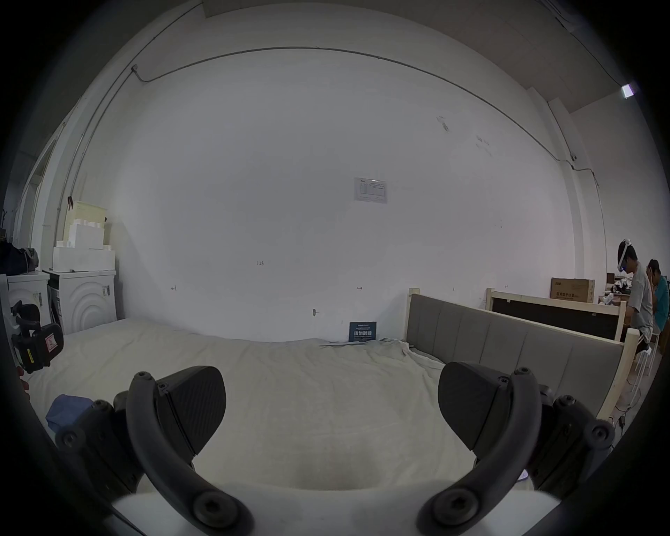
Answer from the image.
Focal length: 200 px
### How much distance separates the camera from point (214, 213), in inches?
The camera is 42.6 inches from point (214, 213).

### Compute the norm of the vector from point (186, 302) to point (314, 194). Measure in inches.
Roughly 43.0 inches.

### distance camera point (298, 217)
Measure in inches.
Close to 45.5 inches.

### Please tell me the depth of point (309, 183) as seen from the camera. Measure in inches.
45.7 inches or so.

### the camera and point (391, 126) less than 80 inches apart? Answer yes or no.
yes

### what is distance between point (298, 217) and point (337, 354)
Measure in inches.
It comes to 31.8 inches.

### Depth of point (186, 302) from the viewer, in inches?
It's 41.5 inches away.

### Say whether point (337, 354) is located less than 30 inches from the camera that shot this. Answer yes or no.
no

